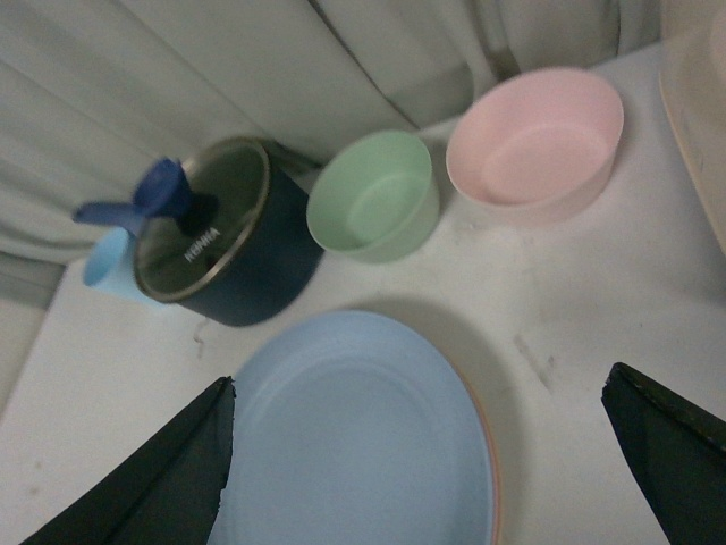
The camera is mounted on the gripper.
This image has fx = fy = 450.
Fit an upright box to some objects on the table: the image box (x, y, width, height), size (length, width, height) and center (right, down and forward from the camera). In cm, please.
pink bowl: [446, 68, 178, 158]; [11.5, 11.5, 4.3]; [12.7, -8.7, 32.7] cm
green cup: [307, 131, 132, 132]; [11.4, 11.3, 4.5]; [1.2, -5.7, 38.9] cm

